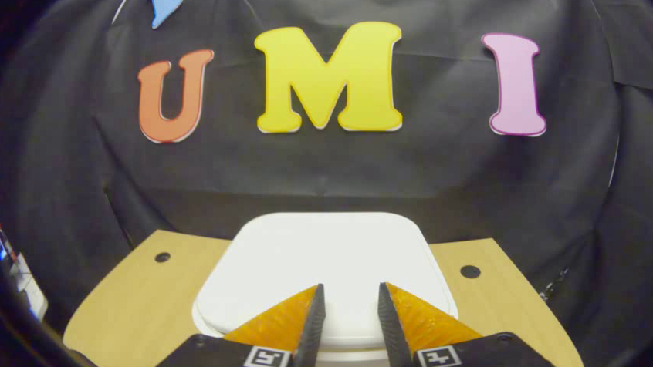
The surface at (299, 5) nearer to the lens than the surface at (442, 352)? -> Nope
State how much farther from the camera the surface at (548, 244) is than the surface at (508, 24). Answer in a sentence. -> The depth of the surface at (548, 244) exceeds that of the surface at (508, 24) by 16.1 centimetres.
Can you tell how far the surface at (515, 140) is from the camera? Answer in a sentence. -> The distance from the camera to the surface at (515, 140) is 45.8 centimetres.
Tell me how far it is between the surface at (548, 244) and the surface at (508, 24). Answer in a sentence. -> The estimated distance from the surface at (508, 24) to the surface at (548, 244) is 75.5 centimetres.
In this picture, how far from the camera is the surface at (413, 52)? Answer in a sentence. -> Looking through the camera, the surface at (413, 52) is about 45.7 centimetres away.
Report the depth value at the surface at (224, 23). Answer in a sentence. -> The photo places the surface at (224, 23) at a depth of 48.9 centimetres.
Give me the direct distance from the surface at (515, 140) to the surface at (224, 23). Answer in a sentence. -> The actual distance between the surface at (515, 140) and the surface at (224, 23) is close to 84.0 centimetres.
